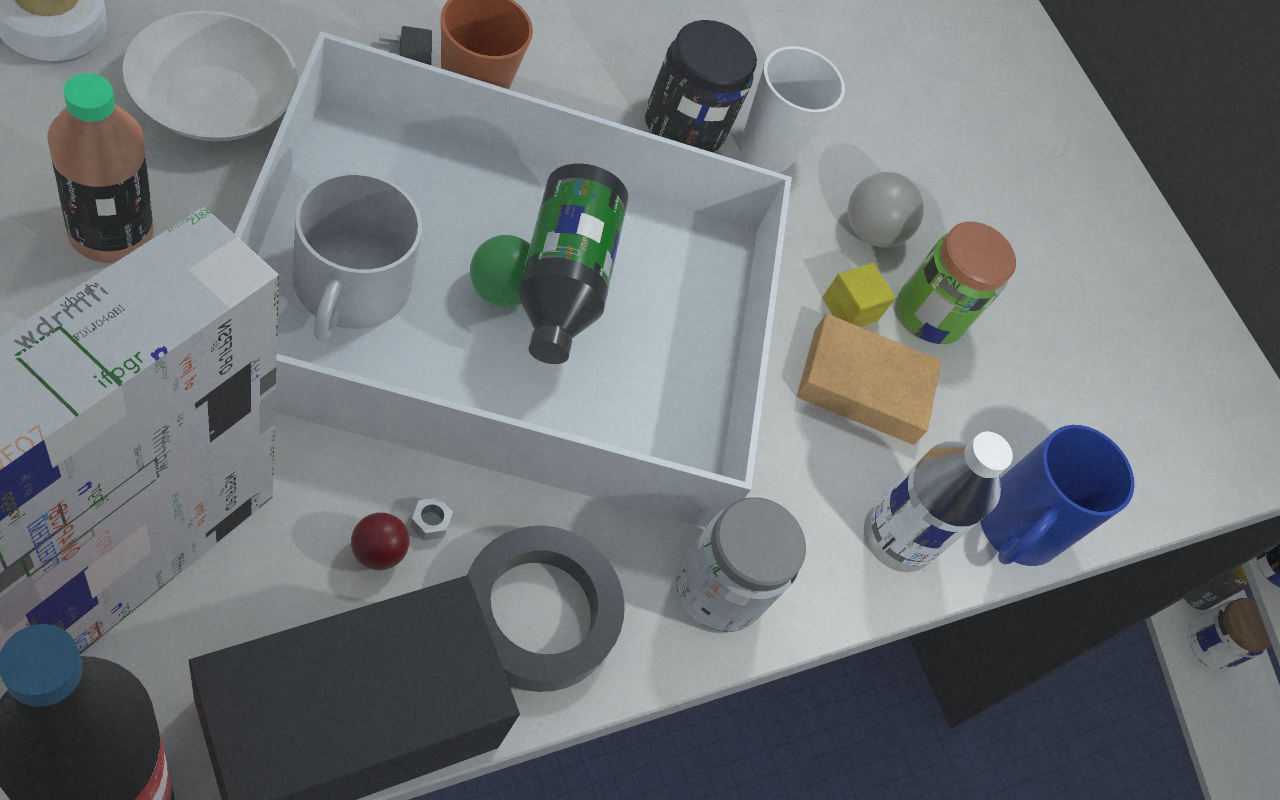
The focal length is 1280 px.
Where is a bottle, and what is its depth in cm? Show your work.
Location: (100, 172)
Endpoints: (55, 176), (145, 158)
Apparent size = √((145 − 55)² + (176 − 158)²) = 92 px
Actual size ≈ 6.0 cm
Depth = focal length × actual size ÷ apparent size = 1280 × 6.0 ÷ 92 = 83.5 cm
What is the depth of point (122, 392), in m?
0.619
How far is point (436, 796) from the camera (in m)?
1.611
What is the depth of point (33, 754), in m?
0.578
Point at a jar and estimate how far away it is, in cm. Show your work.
Location: (701, 85)
Endpoints: (661, 68), (744, 100)
Apparent size = √((744 − 661)² + (100 − 68)²) = 89 px
Actual size ≈ 7.6 cm
Depth = focal length × actual size ÷ apparent size = 1280 × 7.6 ÷ 89 = 109.3 cm
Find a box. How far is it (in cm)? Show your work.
Location: (355, 699)
Endpoints: (208, 748), (499, 660)
Apparent size = √((499 − 208)² + (748 − 660)²) = 304 px
Actual size ≈ 17.6 cm
Depth = focal length × actual size ÷ apparent size = 1280 × 17.6 ÷ 304 = 74.1 cm
